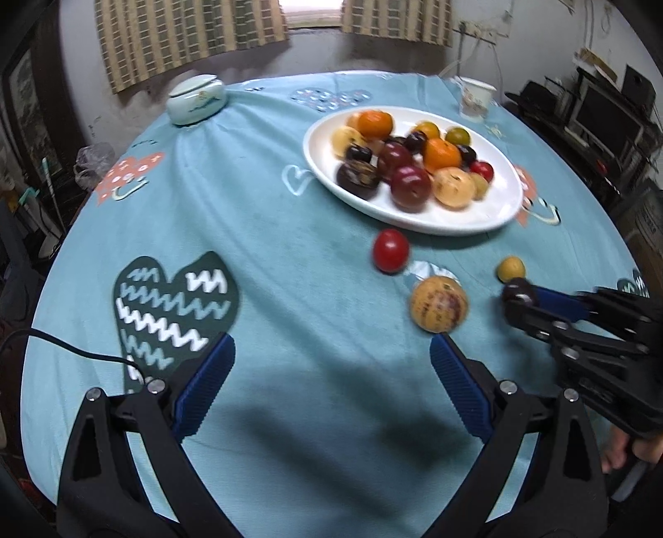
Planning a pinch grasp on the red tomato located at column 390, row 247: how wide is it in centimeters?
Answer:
2.8
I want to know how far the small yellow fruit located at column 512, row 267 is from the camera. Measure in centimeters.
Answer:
17.6
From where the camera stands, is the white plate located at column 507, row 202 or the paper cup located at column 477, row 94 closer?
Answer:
white plate
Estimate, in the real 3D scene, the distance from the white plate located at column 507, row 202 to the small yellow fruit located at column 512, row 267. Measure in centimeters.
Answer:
9.0
